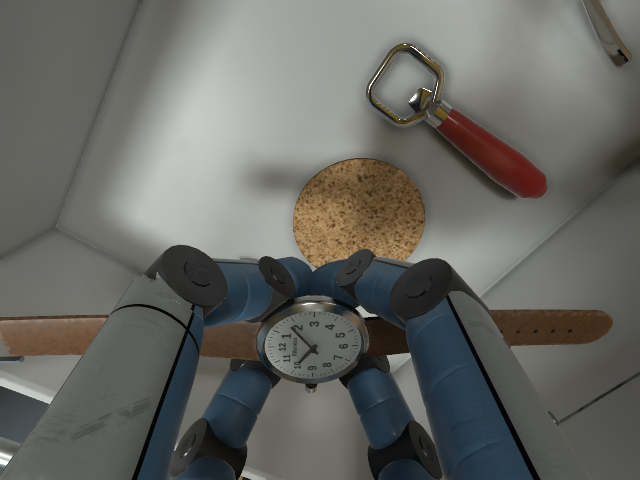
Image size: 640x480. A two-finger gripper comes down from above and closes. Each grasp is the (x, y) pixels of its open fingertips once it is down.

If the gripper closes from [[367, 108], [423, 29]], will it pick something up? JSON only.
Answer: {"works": false, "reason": "slips"}

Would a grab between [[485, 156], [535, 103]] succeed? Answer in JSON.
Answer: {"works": false, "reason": "finger_hits_object"}

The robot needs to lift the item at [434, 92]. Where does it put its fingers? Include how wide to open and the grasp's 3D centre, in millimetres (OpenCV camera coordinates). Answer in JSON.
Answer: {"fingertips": [[439, 158], [483, 104]], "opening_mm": 41, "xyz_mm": [93, -71, 217]}

